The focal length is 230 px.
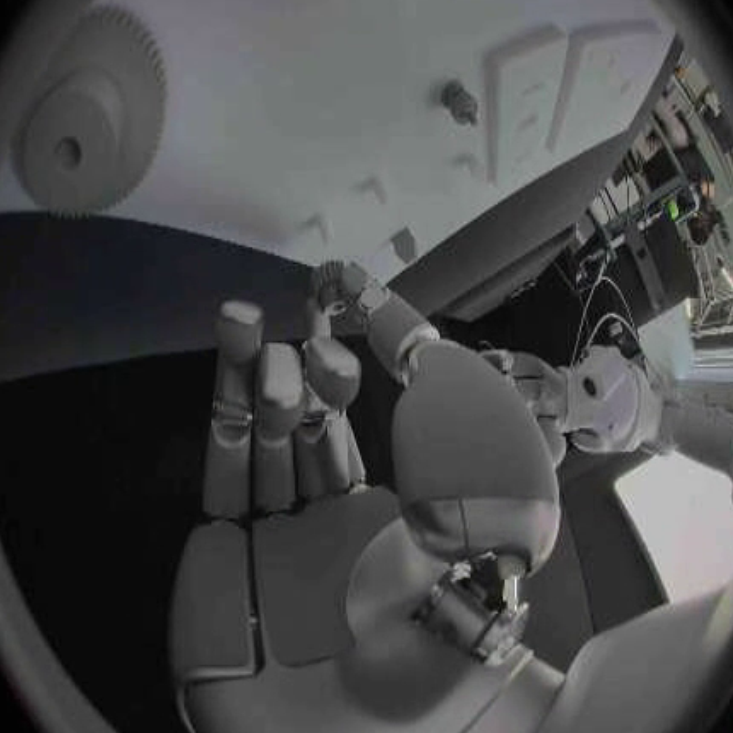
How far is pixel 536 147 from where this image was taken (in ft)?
0.423

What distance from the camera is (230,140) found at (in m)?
0.067

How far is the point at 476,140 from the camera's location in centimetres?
11.7

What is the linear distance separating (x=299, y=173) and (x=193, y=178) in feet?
0.173

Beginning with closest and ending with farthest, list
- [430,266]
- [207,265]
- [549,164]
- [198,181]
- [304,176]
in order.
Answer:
[198,181] < [304,176] < [207,265] < [549,164] < [430,266]

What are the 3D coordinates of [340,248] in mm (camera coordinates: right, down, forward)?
(-22, -79, 179)

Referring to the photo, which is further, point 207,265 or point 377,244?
point 377,244

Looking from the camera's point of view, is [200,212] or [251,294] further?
[251,294]

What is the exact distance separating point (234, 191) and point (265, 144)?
26 millimetres

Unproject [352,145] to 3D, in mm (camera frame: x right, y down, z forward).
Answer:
(-8, -91, 97)

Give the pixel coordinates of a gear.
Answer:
[82, 128]

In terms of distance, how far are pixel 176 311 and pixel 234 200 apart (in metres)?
0.104

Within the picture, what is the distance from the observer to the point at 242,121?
0.205 feet

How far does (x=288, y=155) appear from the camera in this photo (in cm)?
8.8

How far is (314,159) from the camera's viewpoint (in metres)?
0.096

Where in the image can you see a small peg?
(462, 104)

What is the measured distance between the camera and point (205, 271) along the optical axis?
13.1 centimetres

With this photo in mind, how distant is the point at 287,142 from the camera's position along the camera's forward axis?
0.265ft

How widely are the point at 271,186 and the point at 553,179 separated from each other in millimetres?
346
